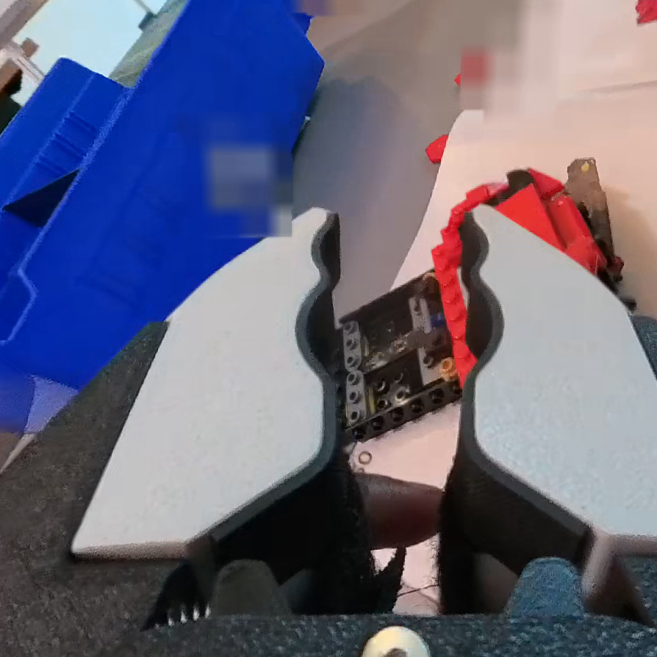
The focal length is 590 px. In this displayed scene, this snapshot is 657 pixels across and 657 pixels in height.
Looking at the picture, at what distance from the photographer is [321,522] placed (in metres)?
0.078

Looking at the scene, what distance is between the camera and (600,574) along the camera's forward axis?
0.209 feet

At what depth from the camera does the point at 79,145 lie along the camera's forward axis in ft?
1.552

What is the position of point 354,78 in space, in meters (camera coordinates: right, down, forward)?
(0.019, -0.170, 0.383)

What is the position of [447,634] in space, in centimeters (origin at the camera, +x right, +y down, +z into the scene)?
(1.1, 2.6, 5.5)

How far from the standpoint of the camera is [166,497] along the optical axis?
0.241 ft

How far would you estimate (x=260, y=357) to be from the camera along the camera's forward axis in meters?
0.090

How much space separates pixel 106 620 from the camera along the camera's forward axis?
64 millimetres

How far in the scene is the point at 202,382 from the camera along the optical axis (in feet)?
0.286

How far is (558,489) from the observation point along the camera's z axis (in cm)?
6.8

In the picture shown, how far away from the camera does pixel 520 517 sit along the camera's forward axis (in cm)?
6.9

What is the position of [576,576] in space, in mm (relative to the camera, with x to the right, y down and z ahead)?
(25, 24, 60)
